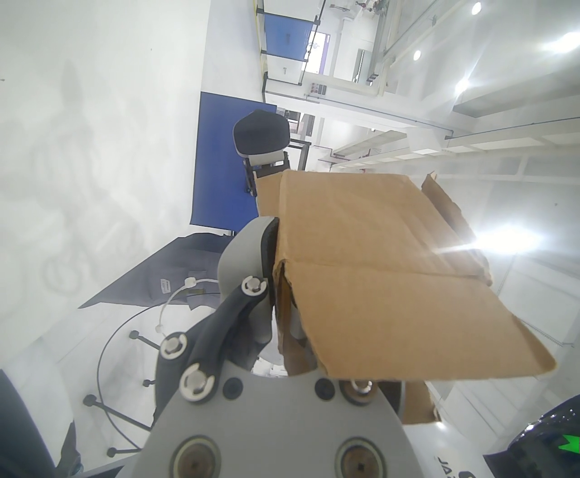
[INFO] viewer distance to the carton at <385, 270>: 0.09 m.
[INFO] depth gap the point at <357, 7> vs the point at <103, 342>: 3.79 m.
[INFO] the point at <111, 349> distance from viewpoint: 1.31 m.
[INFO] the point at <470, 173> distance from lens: 5.11 m.
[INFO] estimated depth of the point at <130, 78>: 0.27 m.
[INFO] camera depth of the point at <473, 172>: 5.03 m.
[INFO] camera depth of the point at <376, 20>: 5.21 m.
